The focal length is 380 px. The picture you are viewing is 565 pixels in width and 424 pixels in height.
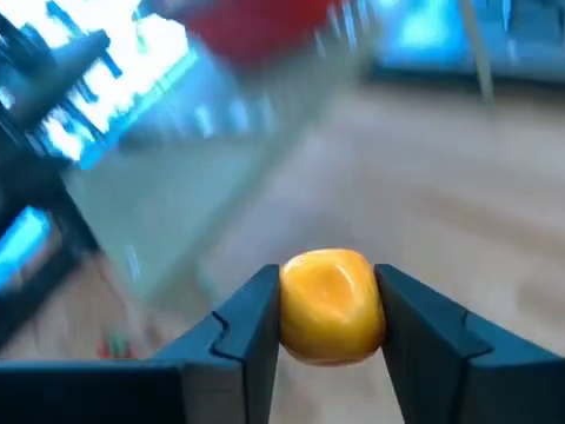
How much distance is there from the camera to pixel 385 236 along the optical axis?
1.092 ft

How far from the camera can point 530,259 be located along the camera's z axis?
10.22 inches

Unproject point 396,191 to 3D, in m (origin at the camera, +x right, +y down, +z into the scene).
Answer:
(0.107, -0.019, 0.355)

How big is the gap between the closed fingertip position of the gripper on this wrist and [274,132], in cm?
14.1

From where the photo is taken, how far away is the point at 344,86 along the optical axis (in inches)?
9.34

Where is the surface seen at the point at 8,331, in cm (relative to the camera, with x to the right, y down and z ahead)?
(-39.8, 17.4, 56.3)

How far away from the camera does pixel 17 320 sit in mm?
564

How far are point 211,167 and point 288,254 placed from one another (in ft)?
0.527

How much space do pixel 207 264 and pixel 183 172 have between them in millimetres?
197

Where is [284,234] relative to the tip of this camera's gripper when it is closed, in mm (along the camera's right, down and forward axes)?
(-12, 6, 290)

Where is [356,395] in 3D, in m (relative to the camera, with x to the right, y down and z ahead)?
(0.053, 0.132, 0.271)

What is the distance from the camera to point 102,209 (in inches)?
11.55

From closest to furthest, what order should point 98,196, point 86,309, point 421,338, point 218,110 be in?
point 421,338, point 218,110, point 98,196, point 86,309

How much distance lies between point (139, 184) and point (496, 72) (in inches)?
13.18

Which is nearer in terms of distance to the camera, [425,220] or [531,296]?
[531,296]

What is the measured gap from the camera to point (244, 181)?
219 mm

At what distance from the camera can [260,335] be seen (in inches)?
2.77

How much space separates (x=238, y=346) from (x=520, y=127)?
0.351m

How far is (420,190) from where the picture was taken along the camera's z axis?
340 millimetres

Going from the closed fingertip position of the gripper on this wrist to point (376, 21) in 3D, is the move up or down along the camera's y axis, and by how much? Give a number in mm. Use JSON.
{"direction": "up", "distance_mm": 143}

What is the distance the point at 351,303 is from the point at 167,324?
0.367 m

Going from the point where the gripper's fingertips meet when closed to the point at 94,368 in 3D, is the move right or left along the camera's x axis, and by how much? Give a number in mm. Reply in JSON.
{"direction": "left", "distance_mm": 31}

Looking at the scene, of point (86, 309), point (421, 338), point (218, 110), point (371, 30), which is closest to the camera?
point (421, 338)

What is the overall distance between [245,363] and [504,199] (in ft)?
0.981

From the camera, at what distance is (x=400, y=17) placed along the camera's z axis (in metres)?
0.252

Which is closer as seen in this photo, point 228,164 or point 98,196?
point 228,164

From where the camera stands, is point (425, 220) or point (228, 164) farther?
point (425, 220)
